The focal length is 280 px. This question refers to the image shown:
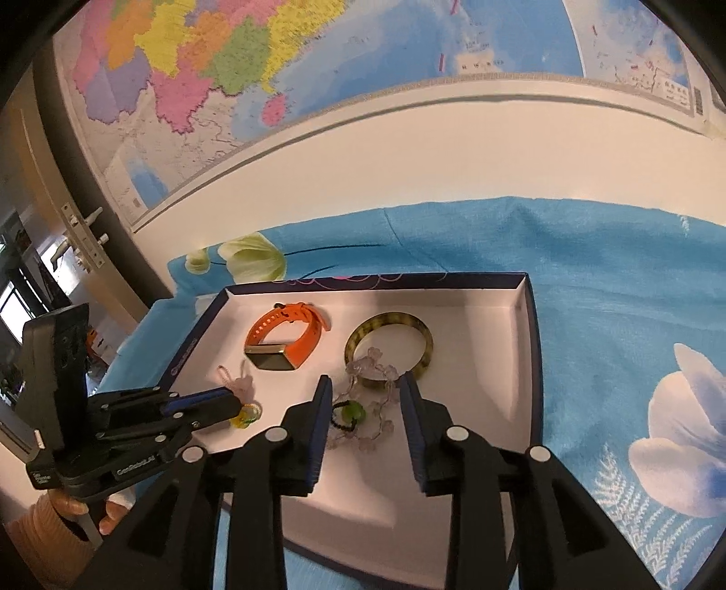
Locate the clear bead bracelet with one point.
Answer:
(363, 422)

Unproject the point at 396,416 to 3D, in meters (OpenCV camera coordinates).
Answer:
(0.019, 0.061, 0.158)

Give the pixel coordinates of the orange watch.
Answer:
[291, 336]

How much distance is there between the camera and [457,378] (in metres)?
0.16

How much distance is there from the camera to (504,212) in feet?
0.67

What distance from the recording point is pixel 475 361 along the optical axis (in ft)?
0.54

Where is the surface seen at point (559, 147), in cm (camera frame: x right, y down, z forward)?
(15.9, -13.6, 15.5)

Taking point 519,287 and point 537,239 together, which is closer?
point 519,287

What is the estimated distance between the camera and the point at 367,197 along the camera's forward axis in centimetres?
25.7

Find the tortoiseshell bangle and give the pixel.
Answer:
[427, 354]

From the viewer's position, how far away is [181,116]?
8.77 inches

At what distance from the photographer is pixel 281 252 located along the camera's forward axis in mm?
320

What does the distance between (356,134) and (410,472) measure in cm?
26.1

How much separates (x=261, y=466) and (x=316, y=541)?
10.1 cm

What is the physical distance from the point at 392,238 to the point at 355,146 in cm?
9.4

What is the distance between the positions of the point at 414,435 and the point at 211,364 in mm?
235

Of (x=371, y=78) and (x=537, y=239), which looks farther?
(x=537, y=239)

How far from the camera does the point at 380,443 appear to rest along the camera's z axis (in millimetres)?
149

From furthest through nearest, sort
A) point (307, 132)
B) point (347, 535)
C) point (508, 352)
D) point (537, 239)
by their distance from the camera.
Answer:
point (307, 132) → point (537, 239) → point (508, 352) → point (347, 535)

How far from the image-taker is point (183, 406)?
0.15 meters
